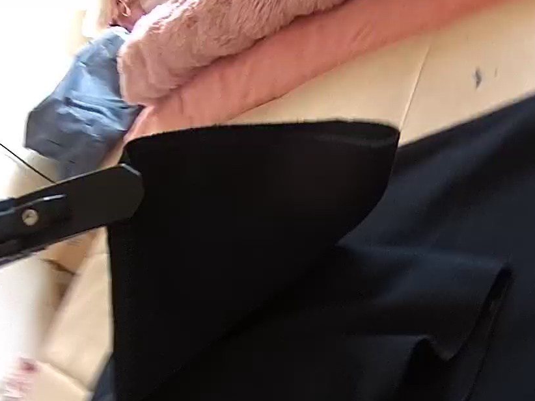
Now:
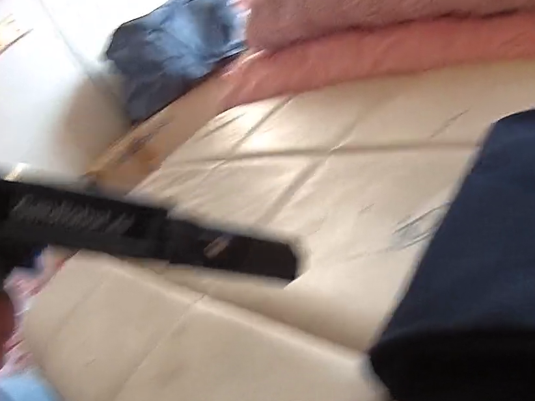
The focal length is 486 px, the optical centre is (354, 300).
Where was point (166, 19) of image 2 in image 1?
[72, 87]
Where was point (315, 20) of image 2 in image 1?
[180, 65]
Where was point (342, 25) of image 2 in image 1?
[205, 62]
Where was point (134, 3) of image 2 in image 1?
[40, 80]
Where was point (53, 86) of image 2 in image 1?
out of view
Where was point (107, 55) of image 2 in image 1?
[26, 145]
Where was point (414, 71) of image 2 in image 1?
[274, 97]
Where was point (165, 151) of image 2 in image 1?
hidden
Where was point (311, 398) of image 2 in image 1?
out of view
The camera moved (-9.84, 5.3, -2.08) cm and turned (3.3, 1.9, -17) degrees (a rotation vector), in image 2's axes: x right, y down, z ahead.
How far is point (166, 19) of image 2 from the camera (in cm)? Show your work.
In image 1: (72, 87)
Lens distortion: too large to triangulate
Depth ~ 116.7 cm
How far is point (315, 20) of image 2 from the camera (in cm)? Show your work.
In image 1: (180, 65)
Lens distortion: too large to triangulate
Depth ~ 59.6 cm
